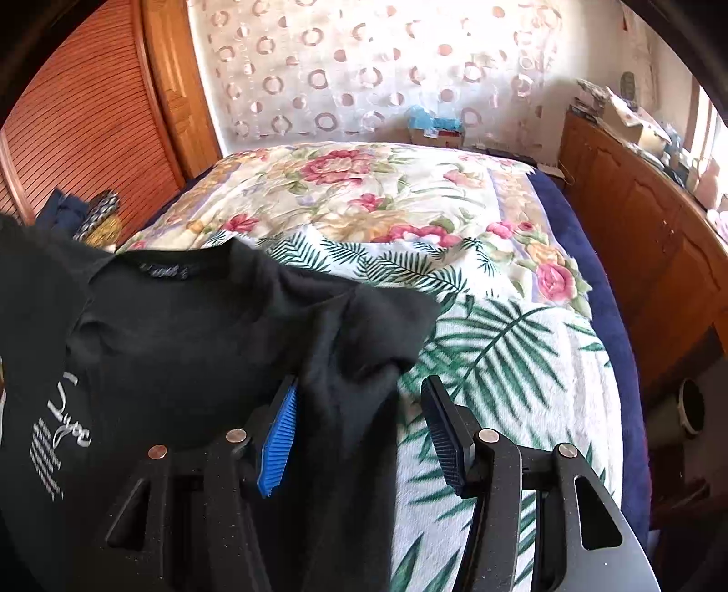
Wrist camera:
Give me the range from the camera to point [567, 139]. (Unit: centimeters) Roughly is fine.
120cm
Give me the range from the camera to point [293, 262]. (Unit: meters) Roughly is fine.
0.51m
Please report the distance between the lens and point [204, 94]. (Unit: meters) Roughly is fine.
1.39m
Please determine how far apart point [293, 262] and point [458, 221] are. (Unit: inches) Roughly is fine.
16in
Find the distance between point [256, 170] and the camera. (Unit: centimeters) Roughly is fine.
96cm
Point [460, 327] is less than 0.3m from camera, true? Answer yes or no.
yes
